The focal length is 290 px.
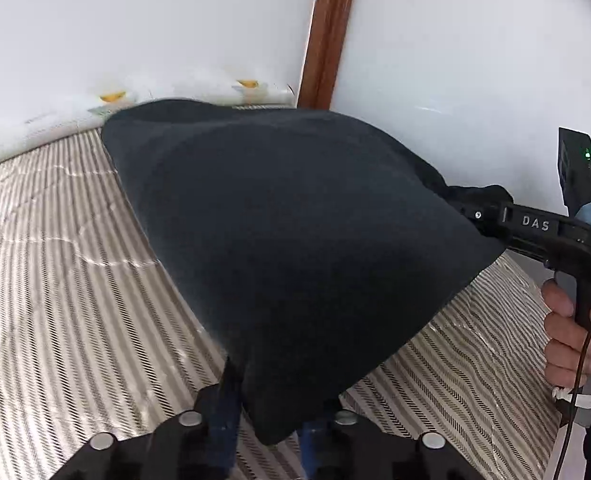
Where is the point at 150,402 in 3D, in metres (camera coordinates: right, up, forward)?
(-0.067, -0.074, 0.108)

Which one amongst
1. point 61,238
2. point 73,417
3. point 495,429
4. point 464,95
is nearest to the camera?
point 73,417

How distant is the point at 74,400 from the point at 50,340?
0.137 feet

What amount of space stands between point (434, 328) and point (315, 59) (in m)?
0.59

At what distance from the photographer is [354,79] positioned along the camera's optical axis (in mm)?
549

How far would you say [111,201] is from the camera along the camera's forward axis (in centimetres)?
21.4

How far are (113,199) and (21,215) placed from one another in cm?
9.9

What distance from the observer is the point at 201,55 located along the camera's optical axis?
433mm

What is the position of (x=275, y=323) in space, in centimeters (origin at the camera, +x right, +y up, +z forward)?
(-0.7, -3.0, 10.2)

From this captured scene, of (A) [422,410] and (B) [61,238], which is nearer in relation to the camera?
(A) [422,410]

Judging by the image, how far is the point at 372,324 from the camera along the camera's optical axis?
0.11 m

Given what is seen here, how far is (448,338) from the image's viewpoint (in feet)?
0.60

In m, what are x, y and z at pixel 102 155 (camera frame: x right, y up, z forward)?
(-0.216, 0.107, 0.274)

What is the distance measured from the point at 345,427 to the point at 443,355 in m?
0.14

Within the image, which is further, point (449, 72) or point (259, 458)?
point (449, 72)

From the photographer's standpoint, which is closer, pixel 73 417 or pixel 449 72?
pixel 73 417

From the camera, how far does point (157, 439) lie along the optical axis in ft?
0.18

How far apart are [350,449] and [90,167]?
32.8cm

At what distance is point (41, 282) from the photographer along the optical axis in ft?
0.45

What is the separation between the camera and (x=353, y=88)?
1.844 feet

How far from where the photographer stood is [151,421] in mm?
100

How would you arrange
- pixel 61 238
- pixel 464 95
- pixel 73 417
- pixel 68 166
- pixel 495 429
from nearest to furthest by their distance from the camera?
1. pixel 73 417
2. pixel 495 429
3. pixel 61 238
4. pixel 68 166
5. pixel 464 95

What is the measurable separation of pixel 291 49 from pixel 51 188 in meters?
0.54
